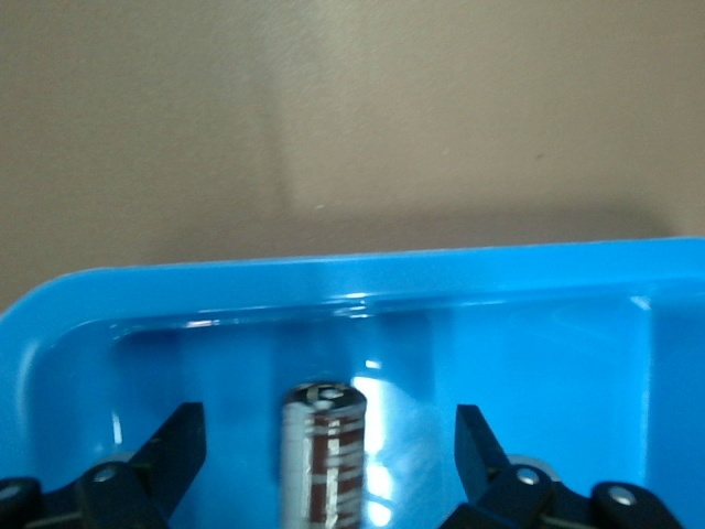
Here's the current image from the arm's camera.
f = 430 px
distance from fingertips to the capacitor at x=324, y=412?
I'd put it at 36 millimeters.
